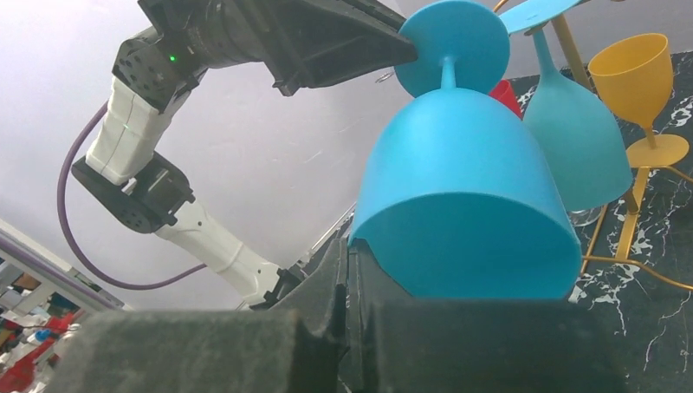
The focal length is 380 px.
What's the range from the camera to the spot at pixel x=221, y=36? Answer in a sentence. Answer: That's 29 centimeters.
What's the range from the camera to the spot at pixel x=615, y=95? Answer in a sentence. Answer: That's 47 centimeters.
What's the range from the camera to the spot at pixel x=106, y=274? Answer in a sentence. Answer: That's 79 centimeters.
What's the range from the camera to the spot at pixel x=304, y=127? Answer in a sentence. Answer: That's 97 centimeters.
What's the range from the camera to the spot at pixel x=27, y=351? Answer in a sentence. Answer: That's 113 centimeters.
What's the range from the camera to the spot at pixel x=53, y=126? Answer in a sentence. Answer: That's 73 centimeters.
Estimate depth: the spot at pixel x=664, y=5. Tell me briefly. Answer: Close to 62 centimeters.
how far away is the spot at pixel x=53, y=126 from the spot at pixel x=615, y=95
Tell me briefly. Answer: Approximately 94 centimeters.
